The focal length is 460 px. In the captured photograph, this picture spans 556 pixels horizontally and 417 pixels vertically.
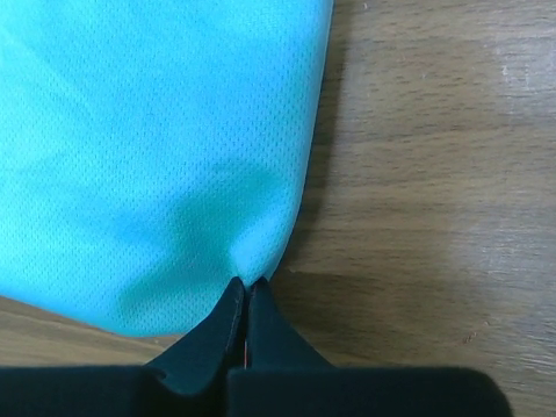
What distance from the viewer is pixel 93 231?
0.458 ft

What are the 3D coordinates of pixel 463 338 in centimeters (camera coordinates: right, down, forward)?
(5.5, 3.9, 13.5)

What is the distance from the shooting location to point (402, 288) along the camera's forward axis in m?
0.14

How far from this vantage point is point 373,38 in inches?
4.94

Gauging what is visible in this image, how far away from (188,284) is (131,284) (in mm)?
18

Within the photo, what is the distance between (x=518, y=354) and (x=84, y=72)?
0.498 ft

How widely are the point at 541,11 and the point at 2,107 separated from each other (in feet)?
0.51

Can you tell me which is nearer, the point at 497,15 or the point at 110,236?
the point at 497,15

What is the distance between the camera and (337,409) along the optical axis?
0.03m

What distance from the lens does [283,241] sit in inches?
5.11

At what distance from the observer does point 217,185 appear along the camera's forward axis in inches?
5.03

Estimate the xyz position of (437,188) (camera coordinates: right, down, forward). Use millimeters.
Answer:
(44, -5, 128)

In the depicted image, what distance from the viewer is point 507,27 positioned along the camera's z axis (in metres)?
0.12

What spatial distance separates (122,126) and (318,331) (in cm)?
8.9

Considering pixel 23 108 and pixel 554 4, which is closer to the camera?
pixel 554 4

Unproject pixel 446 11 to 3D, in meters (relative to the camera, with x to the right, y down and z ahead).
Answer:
(0.043, -0.050, 0.119)

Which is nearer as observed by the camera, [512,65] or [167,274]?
[512,65]

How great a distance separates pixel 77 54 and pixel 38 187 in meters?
0.04

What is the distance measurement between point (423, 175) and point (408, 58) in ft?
0.10

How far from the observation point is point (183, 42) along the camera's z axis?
126 mm

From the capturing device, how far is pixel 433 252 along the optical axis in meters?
0.13
